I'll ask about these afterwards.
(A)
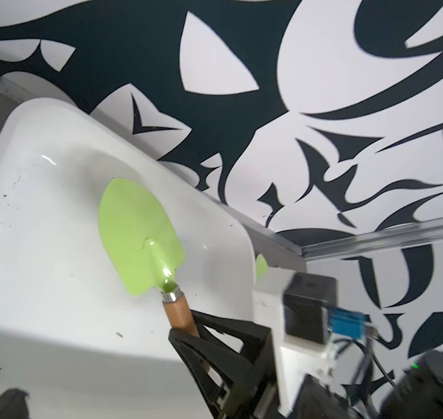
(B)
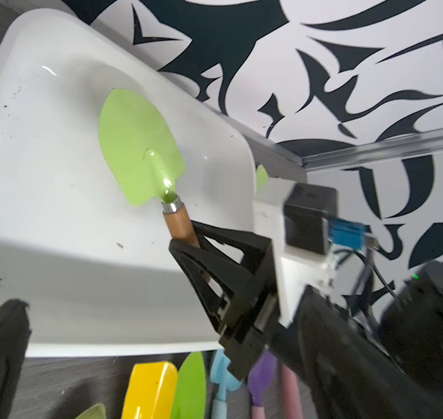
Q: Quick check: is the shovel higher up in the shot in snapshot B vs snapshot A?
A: yes
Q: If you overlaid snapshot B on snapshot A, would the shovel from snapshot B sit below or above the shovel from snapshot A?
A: above
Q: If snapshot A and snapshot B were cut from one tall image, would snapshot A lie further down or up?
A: up
